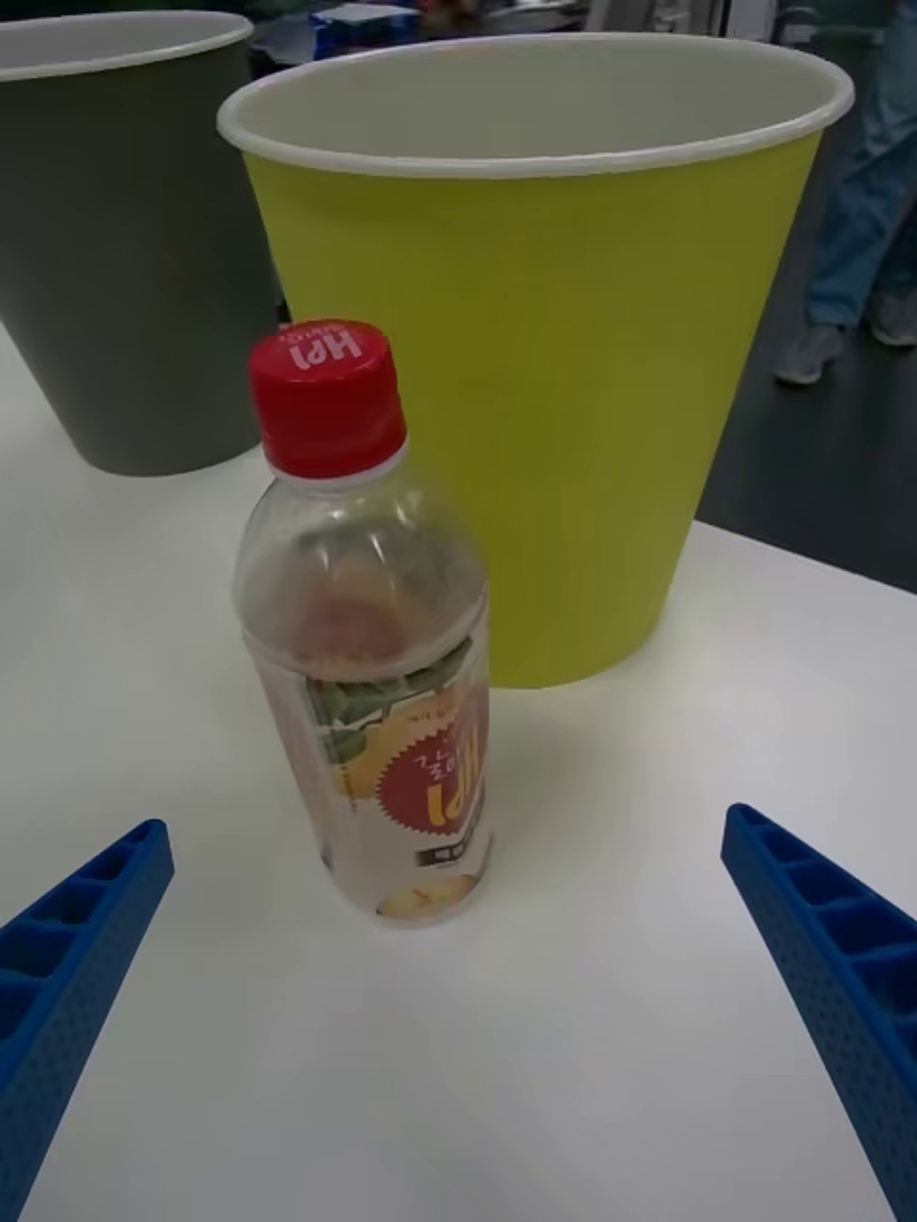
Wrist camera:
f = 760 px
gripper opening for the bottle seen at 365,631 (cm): 6.3
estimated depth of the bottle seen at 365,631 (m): 0.175
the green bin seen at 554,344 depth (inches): 8.8
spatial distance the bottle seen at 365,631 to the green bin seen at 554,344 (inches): 4.3
